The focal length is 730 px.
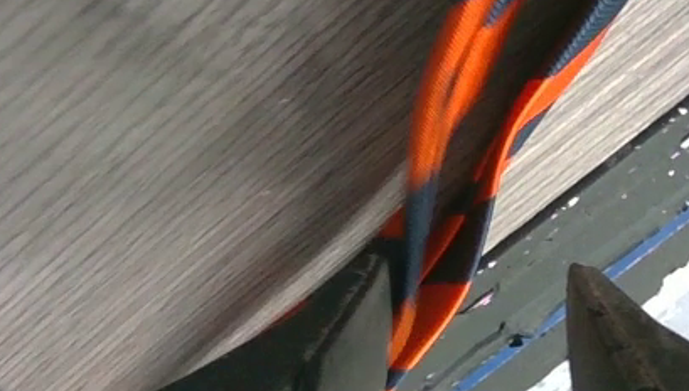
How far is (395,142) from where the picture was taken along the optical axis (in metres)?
0.176

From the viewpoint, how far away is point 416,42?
0.157 meters

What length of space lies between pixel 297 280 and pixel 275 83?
68 millimetres

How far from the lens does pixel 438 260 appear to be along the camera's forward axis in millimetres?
187

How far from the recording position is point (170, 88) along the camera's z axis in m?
0.144

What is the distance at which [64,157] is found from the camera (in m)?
0.148

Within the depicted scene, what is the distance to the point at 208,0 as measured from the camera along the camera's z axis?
13.4 cm

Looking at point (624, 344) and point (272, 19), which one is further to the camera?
point (272, 19)

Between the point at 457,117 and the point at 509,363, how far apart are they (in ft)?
0.520

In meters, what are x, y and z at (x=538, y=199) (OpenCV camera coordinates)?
(0.060, 0.001, 0.218)

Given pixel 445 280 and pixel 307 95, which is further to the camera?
pixel 445 280

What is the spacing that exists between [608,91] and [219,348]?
0.129 meters

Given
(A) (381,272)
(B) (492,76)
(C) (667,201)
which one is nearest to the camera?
(A) (381,272)

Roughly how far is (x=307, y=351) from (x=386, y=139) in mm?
87

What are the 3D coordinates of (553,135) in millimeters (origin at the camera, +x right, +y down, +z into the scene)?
(59, -17, 198)

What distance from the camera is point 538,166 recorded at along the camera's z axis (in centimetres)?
20.5

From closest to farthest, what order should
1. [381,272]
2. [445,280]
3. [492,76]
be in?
[381,272]
[492,76]
[445,280]

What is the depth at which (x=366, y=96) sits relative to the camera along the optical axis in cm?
16.3

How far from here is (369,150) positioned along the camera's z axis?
175 mm

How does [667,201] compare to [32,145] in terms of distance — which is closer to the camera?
[32,145]

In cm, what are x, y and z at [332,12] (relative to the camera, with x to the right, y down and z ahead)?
(-0.2, -3.6, 14.4)

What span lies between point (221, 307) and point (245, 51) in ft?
0.261

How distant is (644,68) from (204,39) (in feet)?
0.391
